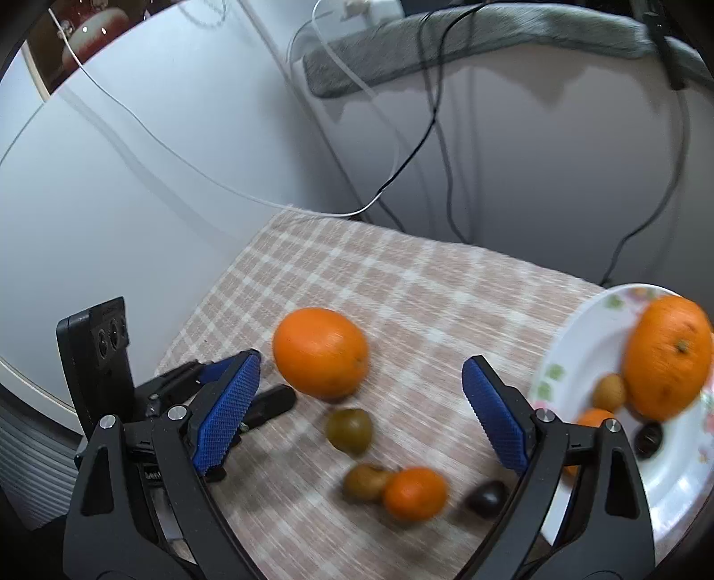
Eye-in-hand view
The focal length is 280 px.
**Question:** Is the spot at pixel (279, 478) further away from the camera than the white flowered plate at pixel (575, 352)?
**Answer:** Yep.

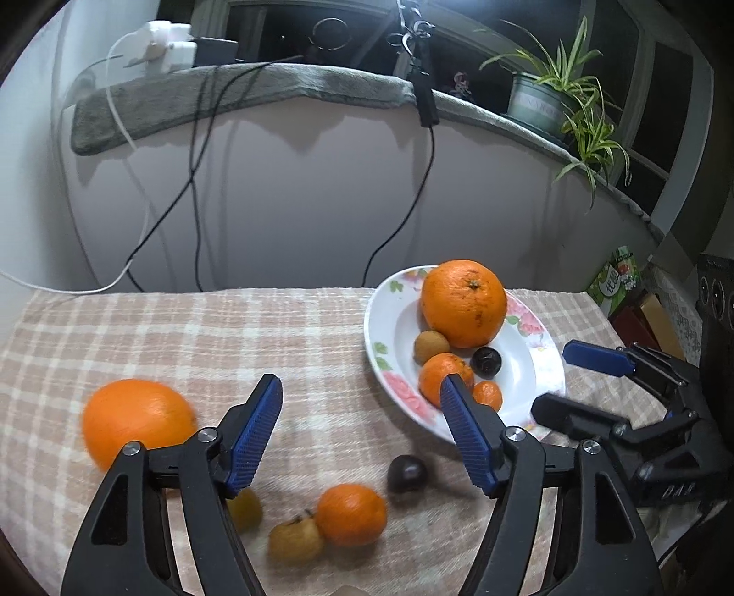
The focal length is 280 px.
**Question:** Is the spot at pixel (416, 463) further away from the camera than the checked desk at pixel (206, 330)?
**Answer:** Nope.

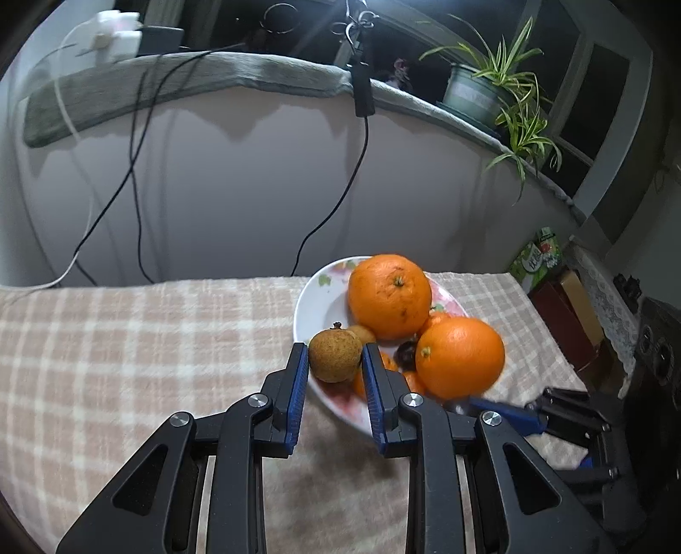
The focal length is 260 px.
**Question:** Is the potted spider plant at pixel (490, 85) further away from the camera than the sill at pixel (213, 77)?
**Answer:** Yep.

